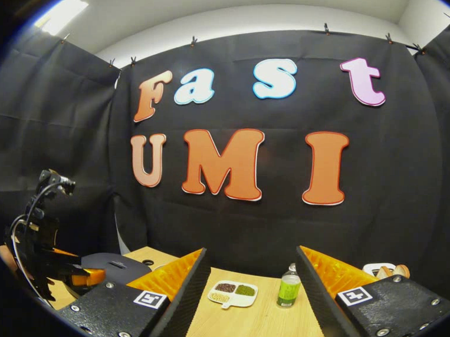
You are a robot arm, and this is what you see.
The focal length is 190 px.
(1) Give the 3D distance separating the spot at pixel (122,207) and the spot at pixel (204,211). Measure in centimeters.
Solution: The vector from the spot at pixel (122,207) to the spot at pixel (204,211) has a length of 57.4 cm.
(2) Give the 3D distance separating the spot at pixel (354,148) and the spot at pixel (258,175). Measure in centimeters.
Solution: The vector from the spot at pixel (354,148) to the spot at pixel (258,175) has a length of 37.5 cm.
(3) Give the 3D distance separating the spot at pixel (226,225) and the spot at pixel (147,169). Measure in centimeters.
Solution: The vector from the spot at pixel (226,225) to the spot at pixel (147,169) has a length of 50.0 cm.
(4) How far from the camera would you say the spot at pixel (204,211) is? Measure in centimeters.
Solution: The spot at pixel (204,211) sits 77.5 cm from the camera.
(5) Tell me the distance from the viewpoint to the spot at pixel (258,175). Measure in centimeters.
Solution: In this image, the depth of the spot at pixel (258,175) is roughly 68.5 cm.
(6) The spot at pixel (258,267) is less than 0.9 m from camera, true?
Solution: Yes.
